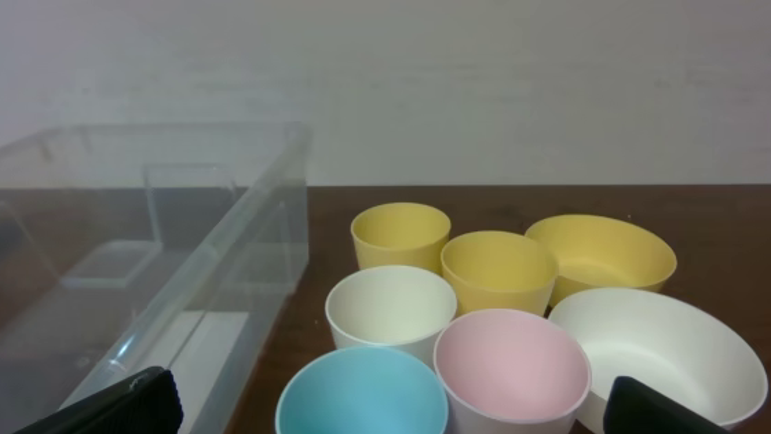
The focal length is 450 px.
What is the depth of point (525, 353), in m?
0.253
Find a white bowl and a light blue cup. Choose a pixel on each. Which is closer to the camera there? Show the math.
White bowl: pixel (651, 339), depth ≈ 32.2 cm
Light blue cup: pixel (364, 401), depth ≈ 24.4 cm
Depths: 24.4 < 32.2
Closer to the camera: light blue cup
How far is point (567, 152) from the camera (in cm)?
58.2
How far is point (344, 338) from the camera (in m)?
0.243
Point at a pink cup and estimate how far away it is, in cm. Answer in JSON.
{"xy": [514, 372], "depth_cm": 26.1}
